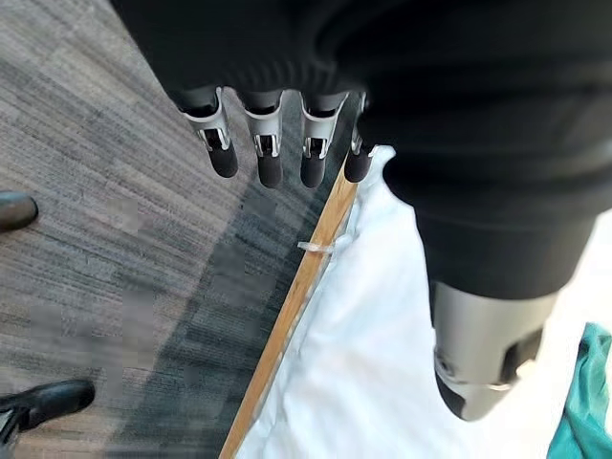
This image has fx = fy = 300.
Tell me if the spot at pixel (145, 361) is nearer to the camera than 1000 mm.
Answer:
Yes.
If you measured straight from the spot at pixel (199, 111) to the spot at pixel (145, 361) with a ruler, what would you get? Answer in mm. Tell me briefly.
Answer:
Around 634 mm, point to point.
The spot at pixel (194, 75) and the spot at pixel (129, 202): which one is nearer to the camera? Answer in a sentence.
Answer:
I'd say the spot at pixel (194, 75).
